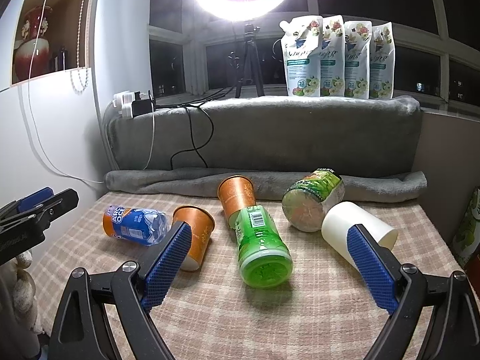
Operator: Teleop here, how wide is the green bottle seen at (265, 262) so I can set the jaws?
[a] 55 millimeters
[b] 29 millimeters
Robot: a
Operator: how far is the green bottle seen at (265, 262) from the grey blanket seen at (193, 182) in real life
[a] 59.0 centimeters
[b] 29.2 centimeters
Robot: b
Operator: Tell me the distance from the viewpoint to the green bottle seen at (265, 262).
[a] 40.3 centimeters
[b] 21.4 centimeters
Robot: b
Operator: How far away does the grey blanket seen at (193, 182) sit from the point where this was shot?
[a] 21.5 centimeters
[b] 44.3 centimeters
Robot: b
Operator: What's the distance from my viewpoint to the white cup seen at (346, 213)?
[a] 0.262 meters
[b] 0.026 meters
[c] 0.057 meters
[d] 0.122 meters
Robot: a
